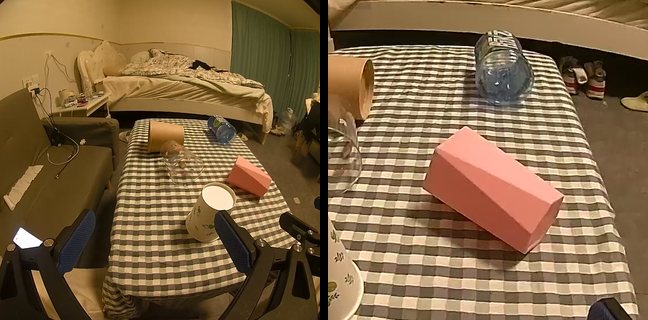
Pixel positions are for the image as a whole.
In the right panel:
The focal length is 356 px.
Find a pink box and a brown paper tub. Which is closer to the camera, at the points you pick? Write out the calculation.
Pink box: pixel (489, 189), depth: about 25.1 cm
Brown paper tub: pixel (330, 91), depth: about 35.6 cm
Comparison: 25.1 < 35.6
Closer: pink box
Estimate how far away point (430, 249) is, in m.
0.276
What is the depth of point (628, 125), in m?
1.326
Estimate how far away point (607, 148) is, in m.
1.212
